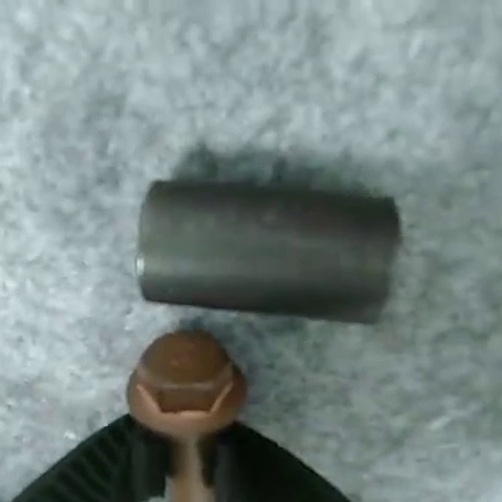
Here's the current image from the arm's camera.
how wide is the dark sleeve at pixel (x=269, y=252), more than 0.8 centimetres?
yes

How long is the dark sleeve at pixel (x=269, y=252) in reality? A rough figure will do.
~4 centimetres

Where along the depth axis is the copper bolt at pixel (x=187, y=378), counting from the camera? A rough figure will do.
~10 centimetres

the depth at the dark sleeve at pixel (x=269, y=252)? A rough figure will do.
~9 centimetres

